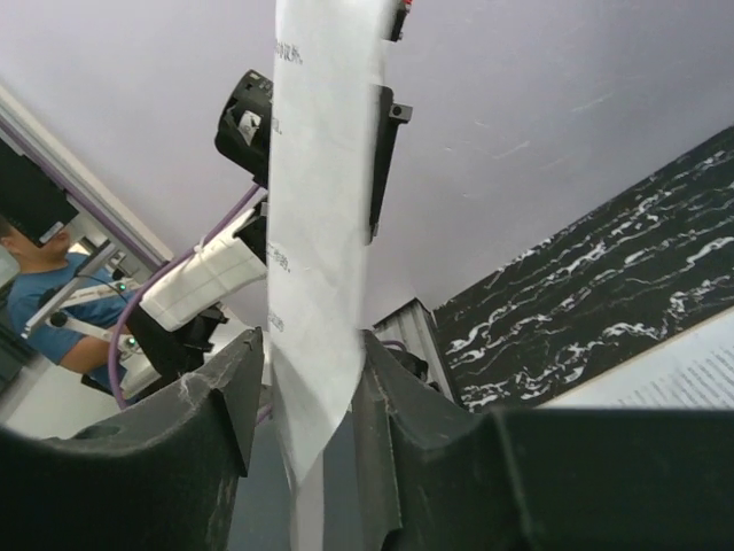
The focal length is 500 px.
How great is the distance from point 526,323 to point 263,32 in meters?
0.533

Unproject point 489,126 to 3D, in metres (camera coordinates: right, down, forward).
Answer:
(0.184, -0.227, 0.776)

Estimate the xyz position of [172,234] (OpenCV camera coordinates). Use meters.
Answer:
(-0.316, -0.066, 0.783)

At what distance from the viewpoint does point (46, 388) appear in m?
2.325

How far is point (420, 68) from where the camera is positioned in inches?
28.72

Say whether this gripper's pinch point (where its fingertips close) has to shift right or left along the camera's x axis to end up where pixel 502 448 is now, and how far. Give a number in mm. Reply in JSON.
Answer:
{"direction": "right", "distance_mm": 29}

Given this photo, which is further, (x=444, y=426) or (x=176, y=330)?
(x=176, y=330)

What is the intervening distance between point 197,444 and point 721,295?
62.9 cm

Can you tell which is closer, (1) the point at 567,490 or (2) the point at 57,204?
(1) the point at 567,490

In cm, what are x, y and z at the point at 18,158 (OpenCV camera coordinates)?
(-58.9, -19.7, 79.3)

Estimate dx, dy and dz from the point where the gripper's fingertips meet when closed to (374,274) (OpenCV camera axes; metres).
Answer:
(0.031, -0.020, 0.732)

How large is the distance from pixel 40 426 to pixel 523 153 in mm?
2484

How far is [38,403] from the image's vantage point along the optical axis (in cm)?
227.4

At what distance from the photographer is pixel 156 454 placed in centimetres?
5.7

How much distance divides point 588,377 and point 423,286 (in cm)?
36.7

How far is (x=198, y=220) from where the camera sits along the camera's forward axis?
2.547ft

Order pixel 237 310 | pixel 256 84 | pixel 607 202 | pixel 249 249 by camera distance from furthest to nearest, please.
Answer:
pixel 237 310 → pixel 607 202 → pixel 249 249 → pixel 256 84

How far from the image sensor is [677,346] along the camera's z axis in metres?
0.541

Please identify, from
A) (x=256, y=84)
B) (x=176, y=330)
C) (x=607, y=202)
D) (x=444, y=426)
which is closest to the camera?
(x=444, y=426)

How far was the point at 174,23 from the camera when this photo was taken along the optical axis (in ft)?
2.121

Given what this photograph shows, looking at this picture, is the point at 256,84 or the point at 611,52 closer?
the point at 256,84

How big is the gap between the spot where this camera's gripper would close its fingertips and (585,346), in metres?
0.548

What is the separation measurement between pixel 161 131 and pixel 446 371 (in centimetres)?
54.5

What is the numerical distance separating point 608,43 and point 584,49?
0.034 meters

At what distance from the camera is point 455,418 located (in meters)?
0.079

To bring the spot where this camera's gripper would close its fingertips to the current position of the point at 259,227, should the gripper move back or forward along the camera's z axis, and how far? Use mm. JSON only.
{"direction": "forward", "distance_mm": 299}

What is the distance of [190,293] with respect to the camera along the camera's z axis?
518 mm
